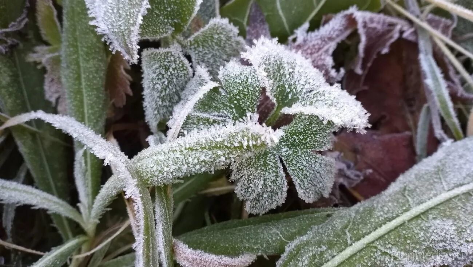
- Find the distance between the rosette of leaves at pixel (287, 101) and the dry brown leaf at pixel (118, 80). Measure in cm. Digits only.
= 5.1
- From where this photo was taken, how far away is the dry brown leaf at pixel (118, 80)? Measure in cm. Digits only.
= 15.9
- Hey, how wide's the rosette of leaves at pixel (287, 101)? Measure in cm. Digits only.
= 4.0
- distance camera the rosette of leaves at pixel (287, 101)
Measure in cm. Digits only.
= 14.0
